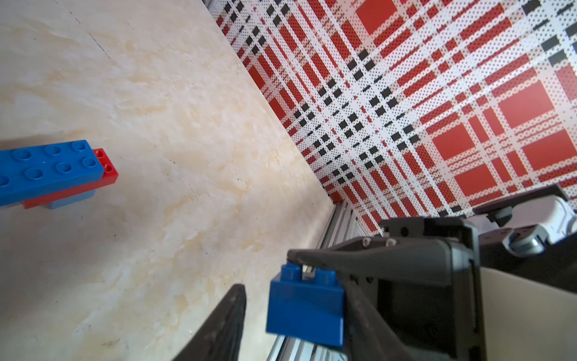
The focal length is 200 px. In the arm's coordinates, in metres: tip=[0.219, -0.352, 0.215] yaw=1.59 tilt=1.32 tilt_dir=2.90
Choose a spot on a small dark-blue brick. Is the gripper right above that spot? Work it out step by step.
Small dark-blue brick: pixel (304, 308)
Going straight down, the gripper lands at: (148, 337)
Error right in the picture ~ 0.002 m
Error up in the picture ~ -0.006 m (as if seen from straight overhead; perspective puts the point's pixel above the landing spot)
Picture right, in the arm's axes = (cos(yaw), sin(yaw)) = (cos(1.59), sin(1.59)) = (-0.019, 1.000)
Picture up, in the arm's axes = (-sin(yaw), cos(yaw)) = (-1.000, -0.019)
Move = error right * picture right + error up * picture up = 0.002 * (-0.019, 1.000) + (-0.006) * (-1.000, -0.019) = (0.006, 0.002) m
Goal = tip + move = (0.219, -0.352) + (0.006, 0.002) = (0.225, -0.350) m
Length of the move = sqrt(0.006**2 + 0.002**2) = 0.006 m
Lined up (within 0.02 m)? 0.006 < 0.02, so yes
